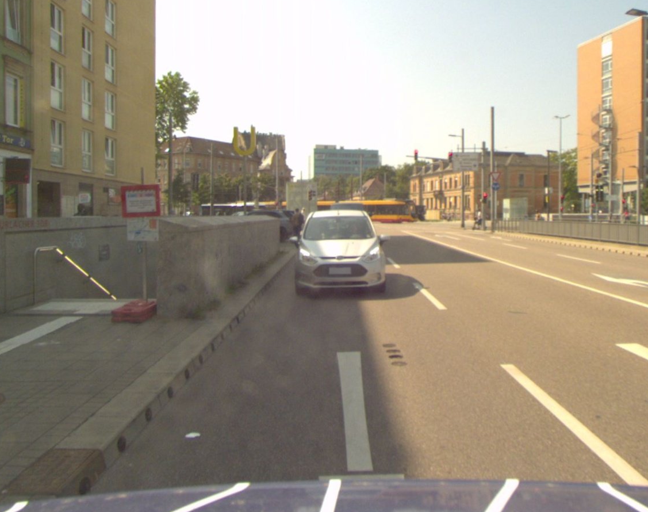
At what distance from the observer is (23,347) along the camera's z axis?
6326mm

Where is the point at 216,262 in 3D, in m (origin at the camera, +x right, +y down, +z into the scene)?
(-1.77, 0.08, 8.73)

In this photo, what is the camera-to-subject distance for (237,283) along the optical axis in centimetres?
1062

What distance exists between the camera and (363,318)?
811cm

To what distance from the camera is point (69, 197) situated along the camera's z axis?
1017 inches

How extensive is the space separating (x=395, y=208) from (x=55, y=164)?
55.4 meters

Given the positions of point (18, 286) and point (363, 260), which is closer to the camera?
point (18, 286)

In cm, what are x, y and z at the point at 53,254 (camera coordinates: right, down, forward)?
(-442, -5, 870)

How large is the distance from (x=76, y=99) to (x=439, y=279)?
22147mm

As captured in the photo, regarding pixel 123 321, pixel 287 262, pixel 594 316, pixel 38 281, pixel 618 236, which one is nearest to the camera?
pixel 123 321

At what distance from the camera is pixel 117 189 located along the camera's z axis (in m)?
31.3

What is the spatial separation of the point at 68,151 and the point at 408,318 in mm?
22933

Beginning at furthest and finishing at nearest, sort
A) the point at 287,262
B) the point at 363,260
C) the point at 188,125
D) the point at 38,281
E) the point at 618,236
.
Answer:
the point at 188,125 → the point at 618,236 → the point at 287,262 → the point at 363,260 → the point at 38,281

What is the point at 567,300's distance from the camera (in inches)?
355

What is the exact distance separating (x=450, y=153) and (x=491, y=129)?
13.7 ft

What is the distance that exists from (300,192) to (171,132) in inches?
759

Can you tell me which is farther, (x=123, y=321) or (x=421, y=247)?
(x=421, y=247)

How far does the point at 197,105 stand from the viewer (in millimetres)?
54160

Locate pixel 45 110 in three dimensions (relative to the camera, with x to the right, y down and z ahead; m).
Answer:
(-12.45, -6.55, 23.28)

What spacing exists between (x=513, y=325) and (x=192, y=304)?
4475mm

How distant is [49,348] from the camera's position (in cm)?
624

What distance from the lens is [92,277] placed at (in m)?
10.0

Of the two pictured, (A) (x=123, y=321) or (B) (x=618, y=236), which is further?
(B) (x=618, y=236)
